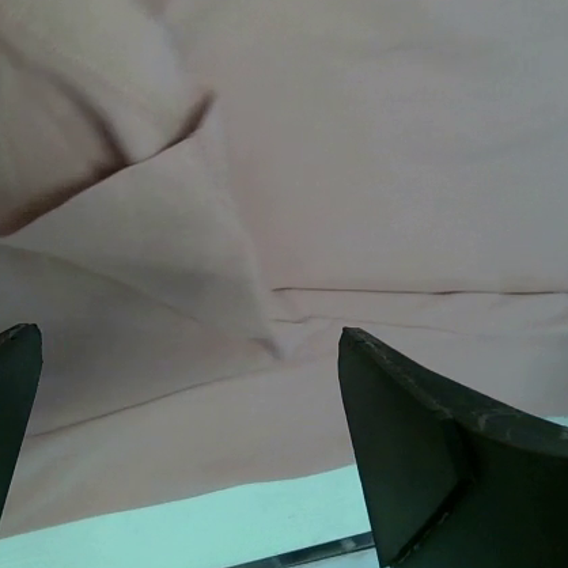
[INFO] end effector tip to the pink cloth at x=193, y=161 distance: 3.2 in.
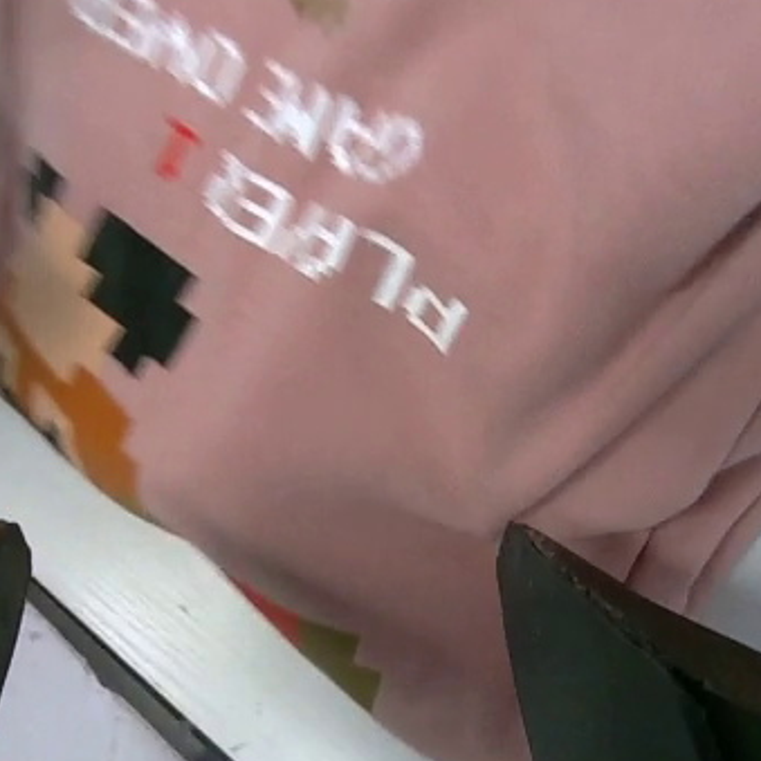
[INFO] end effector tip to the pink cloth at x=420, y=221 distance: 2.6 in.
